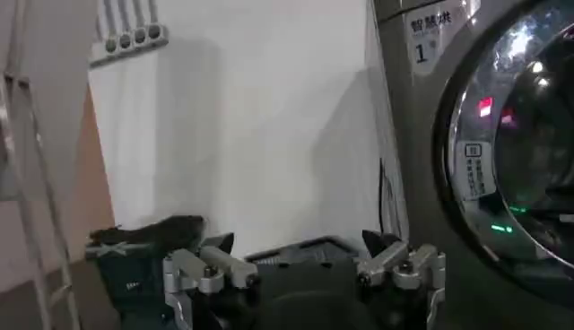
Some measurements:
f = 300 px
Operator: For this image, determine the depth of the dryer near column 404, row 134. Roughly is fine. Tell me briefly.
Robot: The dryer near column 404, row 134 is at a depth of 2ft.
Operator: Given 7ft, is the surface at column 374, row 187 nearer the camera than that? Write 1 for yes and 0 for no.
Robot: 1
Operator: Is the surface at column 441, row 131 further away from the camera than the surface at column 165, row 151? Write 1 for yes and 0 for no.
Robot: 0
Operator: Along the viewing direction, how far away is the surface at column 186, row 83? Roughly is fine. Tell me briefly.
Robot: The surface at column 186, row 83 appears at a camera distance of 5ft.
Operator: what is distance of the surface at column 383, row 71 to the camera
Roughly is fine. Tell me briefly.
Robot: The distance between the lens and the surface at column 383, row 71 is 2ft.
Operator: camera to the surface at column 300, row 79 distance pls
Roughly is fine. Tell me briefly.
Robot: Measured from the camera, the surface at column 300, row 79 is 5ft away.
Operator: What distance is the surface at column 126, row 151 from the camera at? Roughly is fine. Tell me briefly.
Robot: The estimated depth of the surface at column 126, row 151 from the camera is 5ft.
